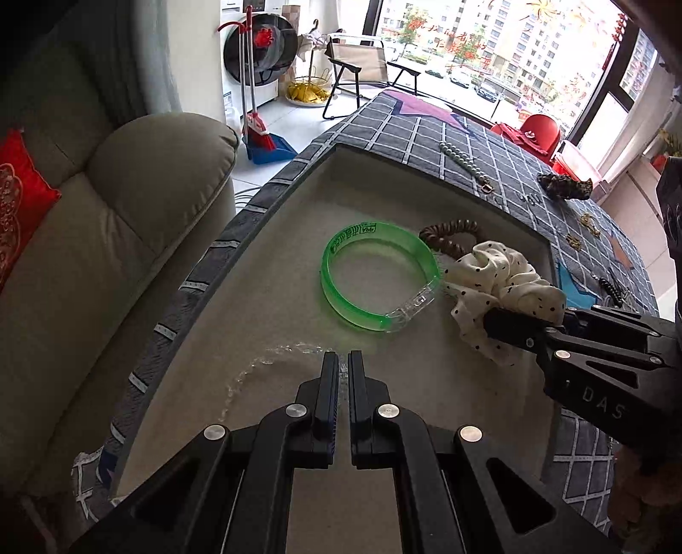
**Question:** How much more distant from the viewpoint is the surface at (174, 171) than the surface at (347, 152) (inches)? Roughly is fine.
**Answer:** 4

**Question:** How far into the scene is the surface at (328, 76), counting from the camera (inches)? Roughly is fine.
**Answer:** 56

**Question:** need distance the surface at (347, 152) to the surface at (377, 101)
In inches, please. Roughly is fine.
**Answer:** 10

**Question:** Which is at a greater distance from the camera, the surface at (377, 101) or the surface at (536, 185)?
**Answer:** surface at (377, 101)

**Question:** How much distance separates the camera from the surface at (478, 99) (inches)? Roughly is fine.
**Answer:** 55

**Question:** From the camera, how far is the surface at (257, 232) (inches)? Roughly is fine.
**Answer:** 6

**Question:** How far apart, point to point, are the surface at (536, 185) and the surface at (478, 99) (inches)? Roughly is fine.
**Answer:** 72

